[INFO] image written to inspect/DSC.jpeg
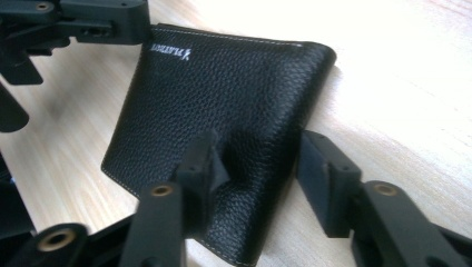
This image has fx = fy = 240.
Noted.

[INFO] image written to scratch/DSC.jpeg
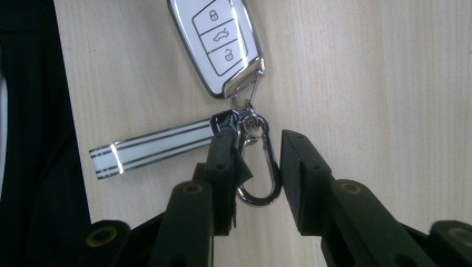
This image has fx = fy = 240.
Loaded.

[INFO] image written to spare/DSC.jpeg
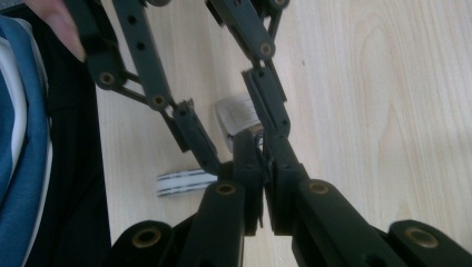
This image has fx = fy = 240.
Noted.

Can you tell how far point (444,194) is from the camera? 20.4 centimeters
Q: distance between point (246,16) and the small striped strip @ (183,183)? 14.4 centimeters
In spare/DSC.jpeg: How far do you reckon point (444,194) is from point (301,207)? 21.1 centimeters
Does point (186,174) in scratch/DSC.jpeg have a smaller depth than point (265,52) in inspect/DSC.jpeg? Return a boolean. False
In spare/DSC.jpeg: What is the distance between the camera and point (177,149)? 20.8 centimeters
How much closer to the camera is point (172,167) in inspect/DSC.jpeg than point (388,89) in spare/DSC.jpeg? 10.0 centimeters
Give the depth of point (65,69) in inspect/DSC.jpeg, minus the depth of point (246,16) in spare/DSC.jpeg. 8.8 centimeters
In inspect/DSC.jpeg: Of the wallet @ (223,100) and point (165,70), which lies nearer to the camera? The wallet @ (223,100)
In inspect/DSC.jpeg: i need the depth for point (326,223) 7.2 centimeters
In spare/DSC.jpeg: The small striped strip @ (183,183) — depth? 20.6 centimeters
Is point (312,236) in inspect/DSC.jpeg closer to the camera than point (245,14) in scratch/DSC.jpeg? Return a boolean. True
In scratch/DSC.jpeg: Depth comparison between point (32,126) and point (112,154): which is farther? Point (32,126)
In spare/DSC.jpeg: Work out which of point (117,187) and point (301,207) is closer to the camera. Point (301,207)
